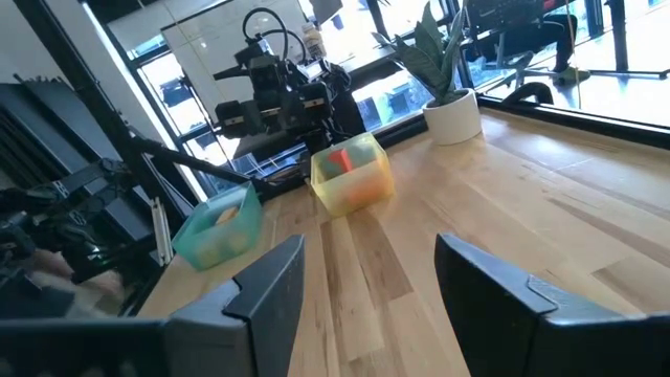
[INFO] camera distance the surface at <32, 149> minus the surface at <103, 338> (centimetres): 227.2
[INFO] extra camera distance the surface at <247, 151> compared to the surface at <72, 243> (centimetres): 34.1
[INFO] distance from camera to the surface at <23, 74> (centimetres): 252.1
[INFO] foreground pick, the surface at <41, 308> vs the surface at <274, 307>: surface at <274, 307>
[INFO] 3D dist the surface at <41, 308> to the surface at <274, 307> (centimetres): 90.8
[INFO] point-to-point distance the surface at <72, 243>–the surface at <23, 74> (centimetres): 268.4
